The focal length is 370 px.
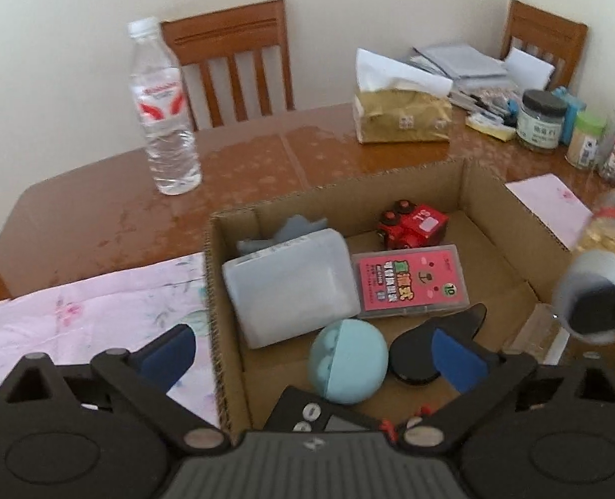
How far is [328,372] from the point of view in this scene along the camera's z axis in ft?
0.72

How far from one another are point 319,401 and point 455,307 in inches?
4.98

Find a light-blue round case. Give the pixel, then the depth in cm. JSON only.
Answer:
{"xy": [349, 362], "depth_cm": 22.4}

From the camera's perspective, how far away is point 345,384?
218mm

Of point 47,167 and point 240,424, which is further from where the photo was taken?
point 47,167

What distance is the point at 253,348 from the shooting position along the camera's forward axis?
0.827 ft

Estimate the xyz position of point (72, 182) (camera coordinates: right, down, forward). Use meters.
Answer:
(-0.379, -0.105, 0.509)

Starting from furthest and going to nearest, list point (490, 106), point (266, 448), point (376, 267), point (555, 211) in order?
point (490, 106)
point (555, 211)
point (376, 267)
point (266, 448)

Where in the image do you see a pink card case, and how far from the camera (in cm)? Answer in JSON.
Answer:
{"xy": [411, 280], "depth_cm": 27.7}

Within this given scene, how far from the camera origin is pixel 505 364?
0.08 metres

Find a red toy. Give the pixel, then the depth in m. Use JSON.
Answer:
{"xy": [414, 224], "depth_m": 0.306}

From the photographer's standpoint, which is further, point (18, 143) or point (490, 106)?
point (18, 143)

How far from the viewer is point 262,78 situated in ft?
3.53

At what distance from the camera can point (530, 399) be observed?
0.08 metres

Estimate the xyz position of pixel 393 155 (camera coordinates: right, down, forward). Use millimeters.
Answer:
(111, -122, 467)

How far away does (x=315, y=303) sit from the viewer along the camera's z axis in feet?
0.82

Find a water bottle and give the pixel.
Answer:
(163, 114)

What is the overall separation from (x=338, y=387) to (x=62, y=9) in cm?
123.2

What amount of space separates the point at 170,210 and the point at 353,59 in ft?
3.32

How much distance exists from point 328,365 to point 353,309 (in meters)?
0.05

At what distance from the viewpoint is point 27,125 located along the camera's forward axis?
95.0cm

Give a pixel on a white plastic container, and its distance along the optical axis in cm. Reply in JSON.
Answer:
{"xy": [288, 290], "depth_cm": 24.6}

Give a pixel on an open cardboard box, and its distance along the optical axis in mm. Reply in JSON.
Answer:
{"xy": [214, 285], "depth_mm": 241}
